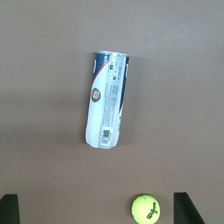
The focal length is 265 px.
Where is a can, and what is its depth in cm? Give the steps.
Pixel: (108, 99)
Endpoints: (100, 148), (112, 52)
Size in pixels = √((112 - 100)² + (148 - 52)²) = 97 px
Real size ≈ 20.8 cm
Distance from the camera = focal length · real size / size in pixels = 265 · 20.8 / 97 = 56.8 cm
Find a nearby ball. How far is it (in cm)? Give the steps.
Pixel: (146, 210)
Endpoints: (135, 220), (156, 199)
Size in pixels = √((156 - 135)² + (220 - 199)²) = 30 px
Real size ≈ 6.8 cm
Distance from the camera = focal length · real size / size in pixels = 265 · 6.8 / 30 = 60.1 cm
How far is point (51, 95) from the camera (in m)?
0.626
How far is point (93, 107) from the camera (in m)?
0.568
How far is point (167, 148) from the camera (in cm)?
64.4
